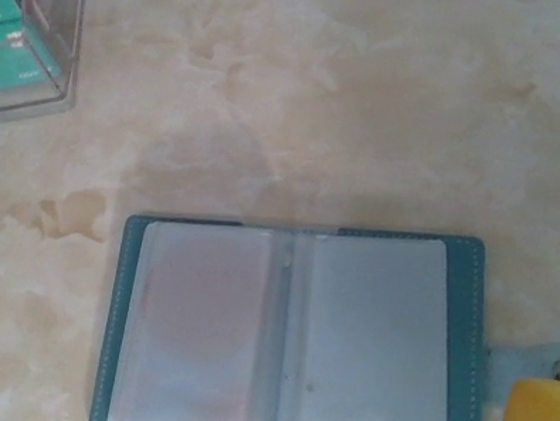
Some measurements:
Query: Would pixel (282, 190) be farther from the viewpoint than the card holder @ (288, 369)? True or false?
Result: true
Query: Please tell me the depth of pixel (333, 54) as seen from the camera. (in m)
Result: 0.275 m
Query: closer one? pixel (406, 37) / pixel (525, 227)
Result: pixel (525, 227)
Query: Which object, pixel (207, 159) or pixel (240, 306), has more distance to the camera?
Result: pixel (207, 159)
